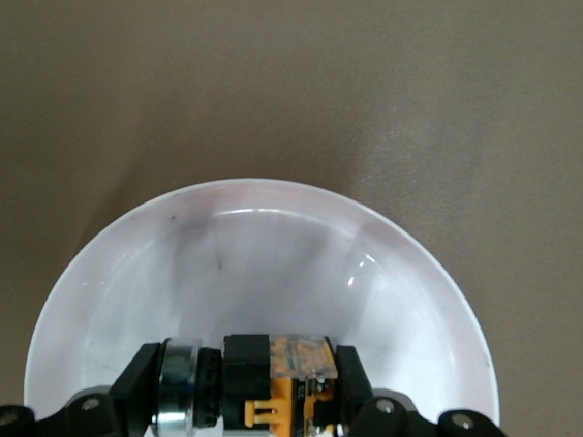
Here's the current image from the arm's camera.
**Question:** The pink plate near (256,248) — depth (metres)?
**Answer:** 0.167 m

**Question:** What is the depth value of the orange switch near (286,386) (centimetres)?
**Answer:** 12.6 cm

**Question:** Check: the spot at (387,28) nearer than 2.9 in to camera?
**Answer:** no

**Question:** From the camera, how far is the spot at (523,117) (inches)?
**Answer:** 6.4 in

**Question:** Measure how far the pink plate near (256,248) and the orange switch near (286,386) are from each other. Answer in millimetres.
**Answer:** 59 mm

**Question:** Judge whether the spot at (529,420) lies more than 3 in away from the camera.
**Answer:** yes

